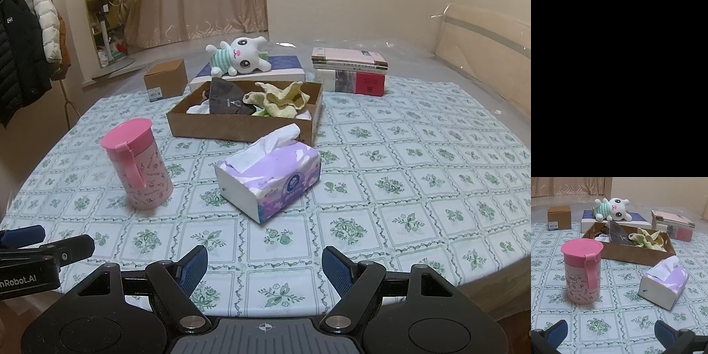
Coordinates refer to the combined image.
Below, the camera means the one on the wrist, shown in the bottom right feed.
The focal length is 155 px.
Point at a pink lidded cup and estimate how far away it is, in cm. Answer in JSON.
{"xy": [582, 271], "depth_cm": 31.2}
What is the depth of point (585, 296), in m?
0.359
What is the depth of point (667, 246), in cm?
60.5
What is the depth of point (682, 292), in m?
0.427
